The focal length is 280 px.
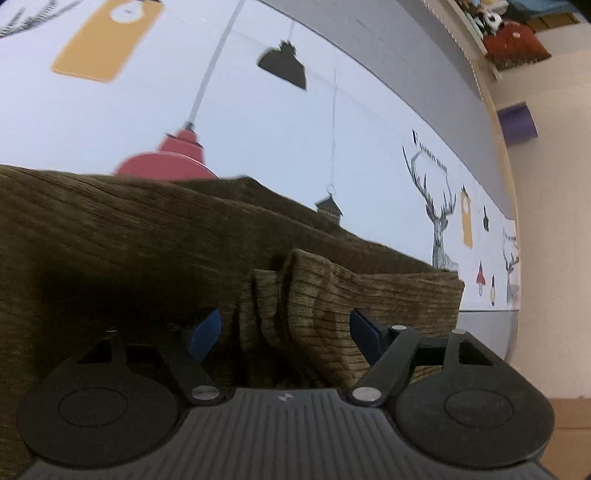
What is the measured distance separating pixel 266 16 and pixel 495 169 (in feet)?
3.00

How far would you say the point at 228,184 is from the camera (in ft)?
0.54

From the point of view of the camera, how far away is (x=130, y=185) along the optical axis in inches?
4.64

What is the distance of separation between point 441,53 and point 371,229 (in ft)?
2.72

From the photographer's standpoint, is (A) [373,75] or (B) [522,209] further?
(B) [522,209]

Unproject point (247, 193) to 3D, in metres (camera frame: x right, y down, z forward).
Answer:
(-0.027, -0.036, 0.173)

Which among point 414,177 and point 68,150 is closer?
point 68,150

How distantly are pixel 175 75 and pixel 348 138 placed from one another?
0.20 m

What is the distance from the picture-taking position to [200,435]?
1.81 inches

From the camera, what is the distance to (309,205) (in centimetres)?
24.7

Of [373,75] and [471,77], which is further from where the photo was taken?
[471,77]

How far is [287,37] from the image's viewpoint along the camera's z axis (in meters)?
0.25

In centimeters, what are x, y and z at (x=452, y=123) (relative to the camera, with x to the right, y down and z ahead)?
(39.0, -30.3, 52.4)

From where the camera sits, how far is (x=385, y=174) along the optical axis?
32.2 centimetres

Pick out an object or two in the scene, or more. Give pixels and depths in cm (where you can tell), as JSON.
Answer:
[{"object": "brown corduroy pants", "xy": [110, 236]}, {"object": "white sheet", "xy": [258, 129], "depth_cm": 22.4}]

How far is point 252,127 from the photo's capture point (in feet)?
0.72

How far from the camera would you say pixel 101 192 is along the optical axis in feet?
0.36

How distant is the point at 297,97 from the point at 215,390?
27.2 cm
